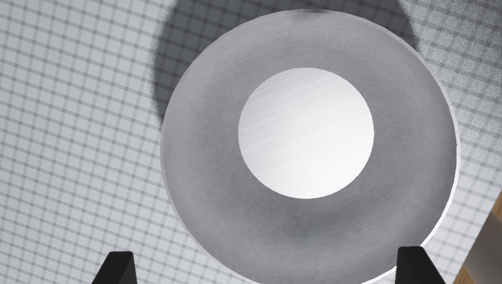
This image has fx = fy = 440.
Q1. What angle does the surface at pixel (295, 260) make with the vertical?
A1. 21 degrees

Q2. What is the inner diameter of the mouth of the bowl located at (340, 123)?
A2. 0.182 metres

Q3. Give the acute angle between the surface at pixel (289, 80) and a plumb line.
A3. 90 degrees

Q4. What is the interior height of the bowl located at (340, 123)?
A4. 0.075 metres

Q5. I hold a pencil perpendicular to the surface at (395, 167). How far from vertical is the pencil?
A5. 48 degrees

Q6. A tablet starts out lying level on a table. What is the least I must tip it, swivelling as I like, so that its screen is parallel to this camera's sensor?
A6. 16 degrees

